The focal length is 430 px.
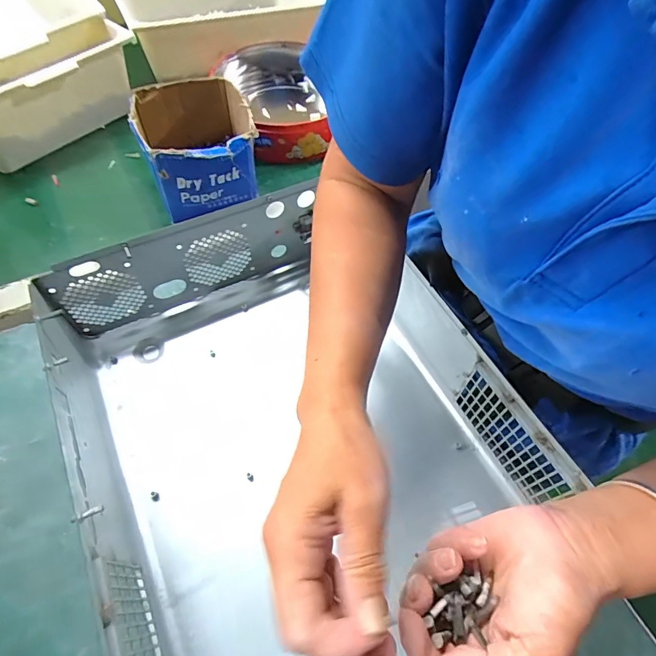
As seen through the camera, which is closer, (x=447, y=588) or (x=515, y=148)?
(x=515, y=148)

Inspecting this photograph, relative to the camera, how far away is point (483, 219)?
0.718 ft

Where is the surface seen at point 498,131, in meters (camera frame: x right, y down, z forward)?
(0.079, -0.091, 0.197)

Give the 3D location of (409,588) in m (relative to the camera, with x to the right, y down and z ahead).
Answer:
(0.043, 0.137, 0.223)

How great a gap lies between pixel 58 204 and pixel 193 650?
1.885ft

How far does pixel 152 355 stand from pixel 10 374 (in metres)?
0.150

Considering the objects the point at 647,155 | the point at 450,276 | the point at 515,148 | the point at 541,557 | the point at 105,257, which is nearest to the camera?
the point at 647,155

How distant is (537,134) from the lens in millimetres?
185

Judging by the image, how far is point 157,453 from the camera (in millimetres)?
414

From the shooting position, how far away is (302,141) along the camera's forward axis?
25.19 inches

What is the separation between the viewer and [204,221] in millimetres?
432

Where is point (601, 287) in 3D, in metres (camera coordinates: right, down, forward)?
(0.129, -0.019, 0.202)

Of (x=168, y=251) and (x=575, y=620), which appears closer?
(x=575, y=620)

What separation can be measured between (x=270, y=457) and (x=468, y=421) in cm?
19.9

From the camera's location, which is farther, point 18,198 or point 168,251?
point 18,198

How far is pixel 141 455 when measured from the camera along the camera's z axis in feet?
1.345

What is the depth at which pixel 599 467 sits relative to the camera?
15.49 inches

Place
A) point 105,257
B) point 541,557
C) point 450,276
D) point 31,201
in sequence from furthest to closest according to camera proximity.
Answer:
point 31,201 → point 105,257 → point 450,276 → point 541,557

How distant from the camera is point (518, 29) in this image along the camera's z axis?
0.174 metres

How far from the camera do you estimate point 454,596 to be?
22.8 centimetres

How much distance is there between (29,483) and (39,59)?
63.0 centimetres

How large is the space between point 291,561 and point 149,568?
0.774ft

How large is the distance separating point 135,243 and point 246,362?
6.56 inches
